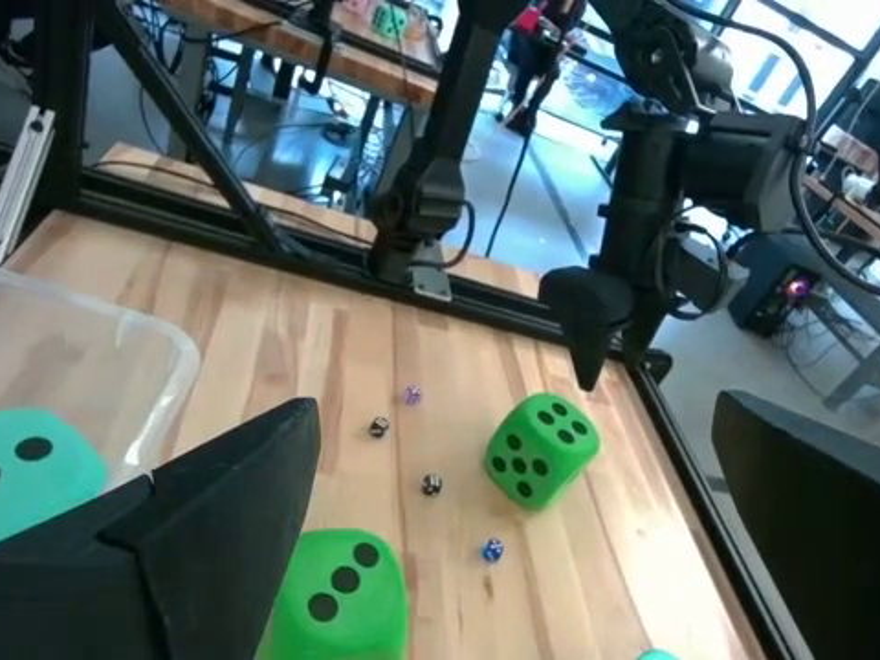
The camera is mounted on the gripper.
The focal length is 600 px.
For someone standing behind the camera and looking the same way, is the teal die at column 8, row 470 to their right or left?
left
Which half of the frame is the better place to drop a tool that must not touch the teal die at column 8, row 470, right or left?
right
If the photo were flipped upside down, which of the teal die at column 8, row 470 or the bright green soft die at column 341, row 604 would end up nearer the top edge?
the bright green soft die
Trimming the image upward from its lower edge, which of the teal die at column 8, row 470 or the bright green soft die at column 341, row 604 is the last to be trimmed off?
the teal die
